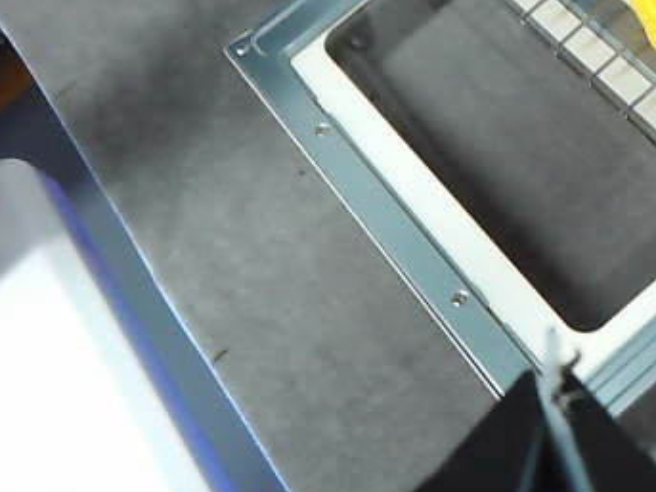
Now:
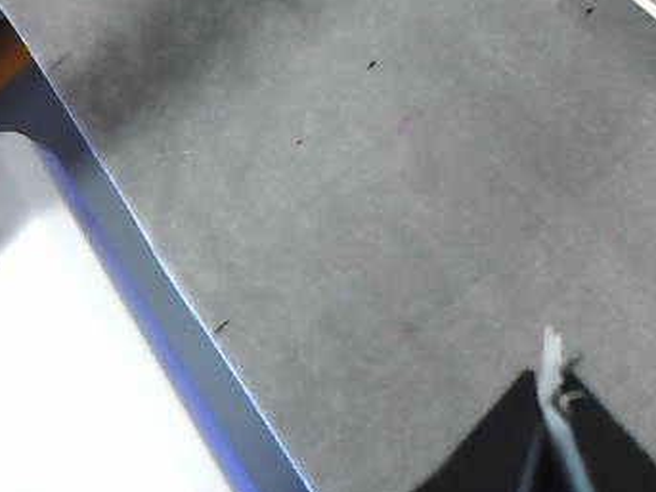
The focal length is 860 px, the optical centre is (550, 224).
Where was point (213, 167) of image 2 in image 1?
[215, 196]
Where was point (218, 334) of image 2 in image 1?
[217, 362]
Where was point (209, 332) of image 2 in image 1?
[208, 361]
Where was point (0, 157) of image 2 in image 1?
[2, 186]
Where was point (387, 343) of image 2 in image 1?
[385, 373]
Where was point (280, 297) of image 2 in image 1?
[279, 326]
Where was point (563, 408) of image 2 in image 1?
on the gripper
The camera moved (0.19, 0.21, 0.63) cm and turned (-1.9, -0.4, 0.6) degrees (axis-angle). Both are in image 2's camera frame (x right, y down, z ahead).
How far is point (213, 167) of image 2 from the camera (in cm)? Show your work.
Same point in image 1: (215, 196)
Lens distortion: small
Corrected for the turn = (215, 196) rotated by (1.9, 0.4, -0.6) degrees = (221, 171)
Parallax in x = 221 − 213 = 8 px, too small to triangulate
Estimated depth ≈ 47.8 cm
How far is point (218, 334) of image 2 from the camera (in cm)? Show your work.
Same point in image 1: (217, 362)
Lens distortion: small
Corrected for the turn = (217, 362) rotated by (1.9, 0.4, -0.6) degrees = (227, 336)
Parallax in x = 227 − 218 = 9 px, too small to triangulate
Estimated depth ≈ 44.0 cm
